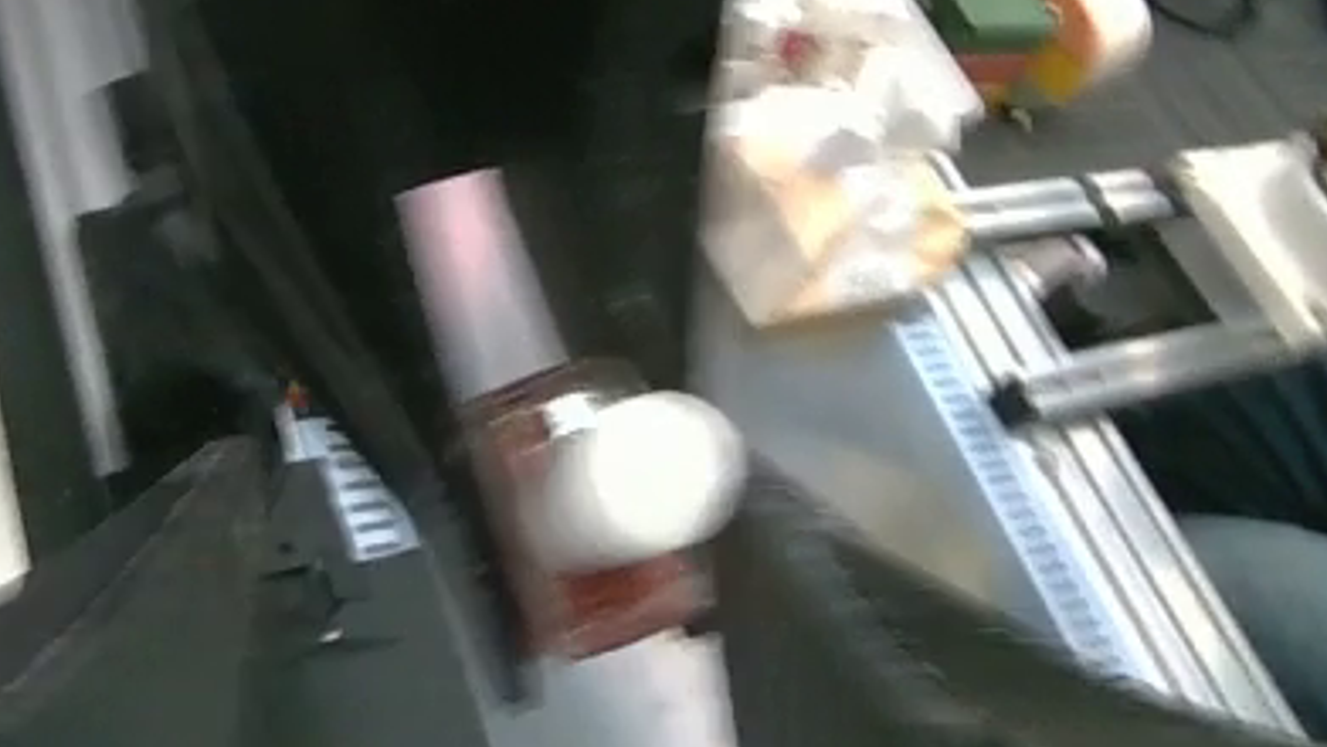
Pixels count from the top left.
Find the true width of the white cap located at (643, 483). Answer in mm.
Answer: About 16 mm across.
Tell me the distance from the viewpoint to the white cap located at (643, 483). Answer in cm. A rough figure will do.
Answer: The depth is 13 cm.
